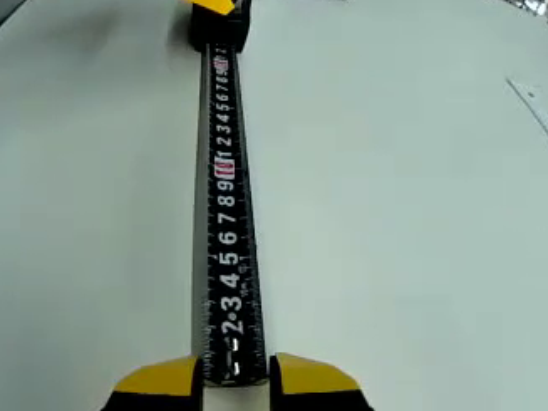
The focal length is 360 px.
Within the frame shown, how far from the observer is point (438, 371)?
139 millimetres

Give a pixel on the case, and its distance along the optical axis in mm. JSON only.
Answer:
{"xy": [220, 32], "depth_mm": 234}

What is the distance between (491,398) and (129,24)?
0.375 m

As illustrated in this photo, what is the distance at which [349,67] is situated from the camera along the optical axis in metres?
0.268

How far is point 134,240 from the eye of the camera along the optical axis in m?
0.153

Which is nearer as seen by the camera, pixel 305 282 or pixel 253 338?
pixel 253 338

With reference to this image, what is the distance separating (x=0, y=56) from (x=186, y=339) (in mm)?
293

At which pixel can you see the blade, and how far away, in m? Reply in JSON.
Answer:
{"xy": [225, 178], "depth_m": 0.169}

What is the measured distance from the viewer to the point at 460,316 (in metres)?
0.157

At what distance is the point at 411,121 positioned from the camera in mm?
240

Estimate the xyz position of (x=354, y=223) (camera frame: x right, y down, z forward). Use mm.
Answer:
(41, 10, 179)

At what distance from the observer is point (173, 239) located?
0.517 feet

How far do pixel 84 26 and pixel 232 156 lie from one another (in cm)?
22.3

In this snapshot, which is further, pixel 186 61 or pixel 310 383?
pixel 186 61

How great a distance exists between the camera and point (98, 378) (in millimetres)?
115

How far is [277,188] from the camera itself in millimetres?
184

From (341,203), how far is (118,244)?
113 millimetres

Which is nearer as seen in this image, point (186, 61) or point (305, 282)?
point (305, 282)

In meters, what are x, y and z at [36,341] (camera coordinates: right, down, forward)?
(-0.098, 0.059, 0.117)
